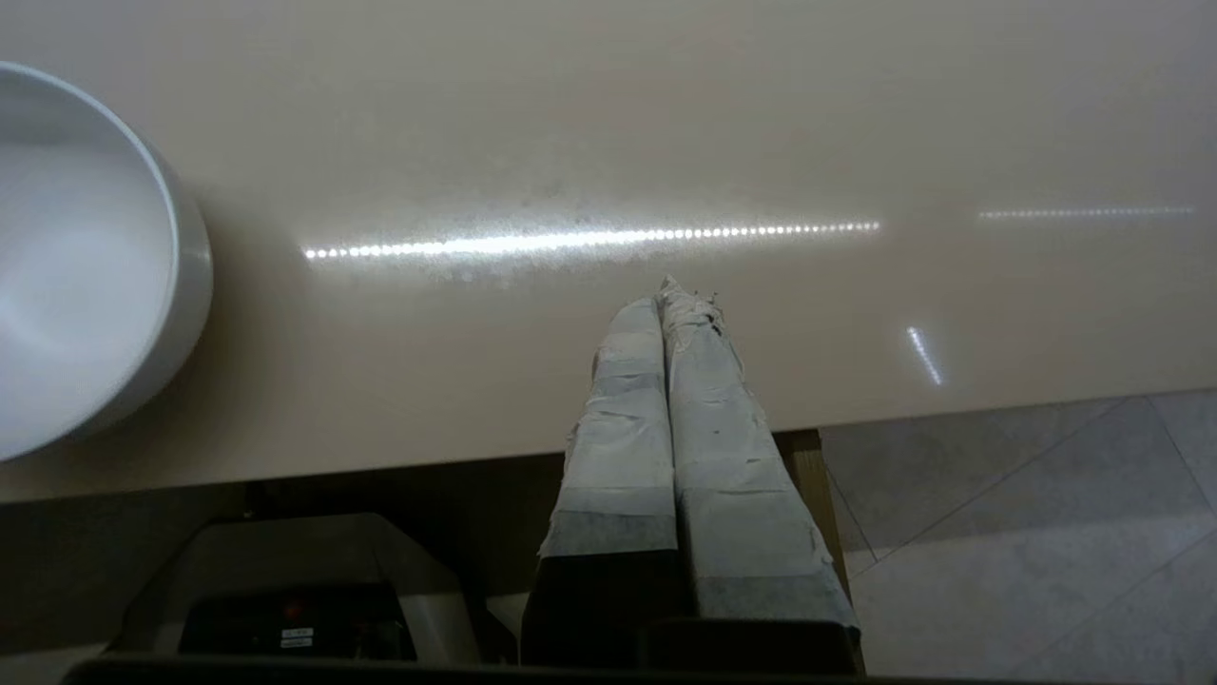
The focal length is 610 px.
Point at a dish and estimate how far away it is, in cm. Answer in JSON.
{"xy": [77, 265], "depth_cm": 21.8}
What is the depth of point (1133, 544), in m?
1.300
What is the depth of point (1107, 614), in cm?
128.9
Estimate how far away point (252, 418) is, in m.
0.234
